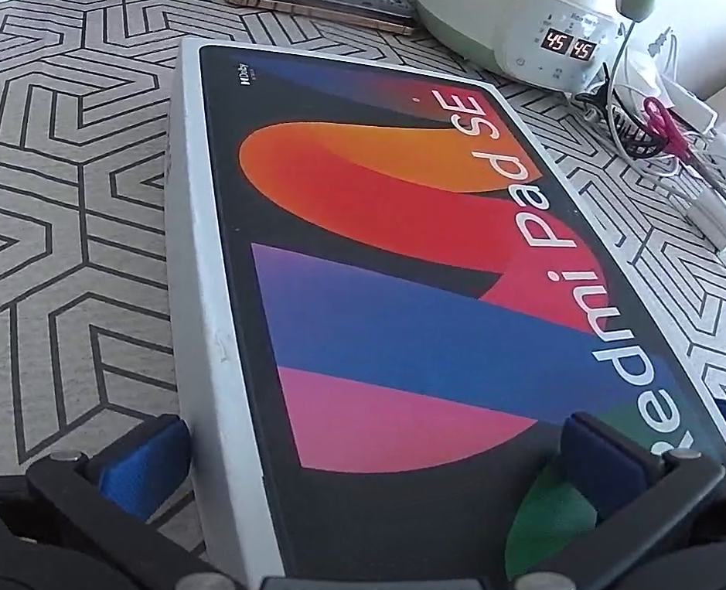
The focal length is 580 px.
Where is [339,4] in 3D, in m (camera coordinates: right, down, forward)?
(-0.019, -0.229, 0.415)

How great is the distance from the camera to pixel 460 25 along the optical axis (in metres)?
0.405

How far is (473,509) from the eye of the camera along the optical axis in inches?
5.16

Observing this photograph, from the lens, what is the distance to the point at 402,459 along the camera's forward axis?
0.444 feet

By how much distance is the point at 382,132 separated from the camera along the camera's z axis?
23.3 centimetres

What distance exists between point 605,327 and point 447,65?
297mm

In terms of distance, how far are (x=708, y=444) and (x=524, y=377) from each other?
7.6 cm

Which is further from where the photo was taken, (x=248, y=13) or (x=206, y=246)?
(x=248, y=13)

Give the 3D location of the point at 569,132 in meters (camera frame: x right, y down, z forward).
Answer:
(0.157, -0.123, 0.407)

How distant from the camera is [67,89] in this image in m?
0.258

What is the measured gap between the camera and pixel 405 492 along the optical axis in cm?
12.9

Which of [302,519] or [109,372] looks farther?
[109,372]

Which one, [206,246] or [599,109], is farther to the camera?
[599,109]

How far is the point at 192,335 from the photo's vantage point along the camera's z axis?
153 millimetres

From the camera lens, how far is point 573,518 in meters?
0.135

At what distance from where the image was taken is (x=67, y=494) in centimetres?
7.8

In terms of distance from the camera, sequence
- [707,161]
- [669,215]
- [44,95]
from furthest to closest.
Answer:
[707,161] → [669,215] → [44,95]

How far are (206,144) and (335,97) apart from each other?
73 millimetres

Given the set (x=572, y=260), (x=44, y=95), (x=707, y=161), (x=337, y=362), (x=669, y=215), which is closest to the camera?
(x=337, y=362)

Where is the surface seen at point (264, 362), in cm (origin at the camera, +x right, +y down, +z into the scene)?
(-2.4, 1.7, 14.2)

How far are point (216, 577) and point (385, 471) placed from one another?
0.075 meters

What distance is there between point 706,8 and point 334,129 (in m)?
0.804

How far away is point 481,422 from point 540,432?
0.063 ft
